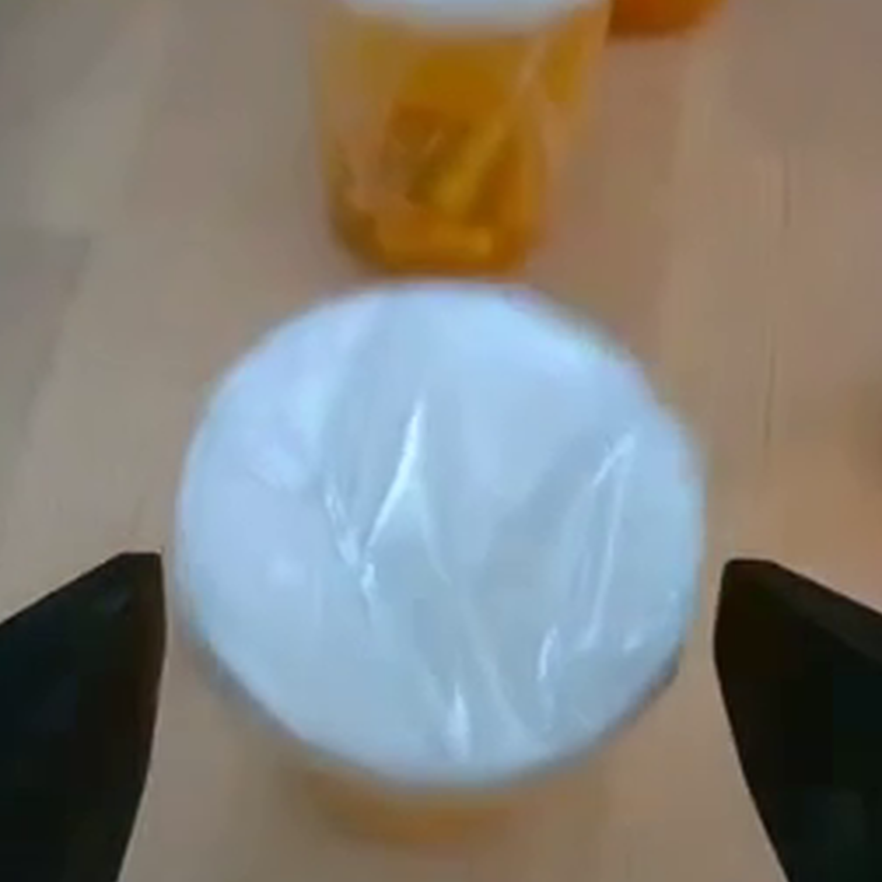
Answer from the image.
the white cap near (442, 481) depth (from camera) = 0.100 m
the white cap near (442, 481) measured width = 0.045 m
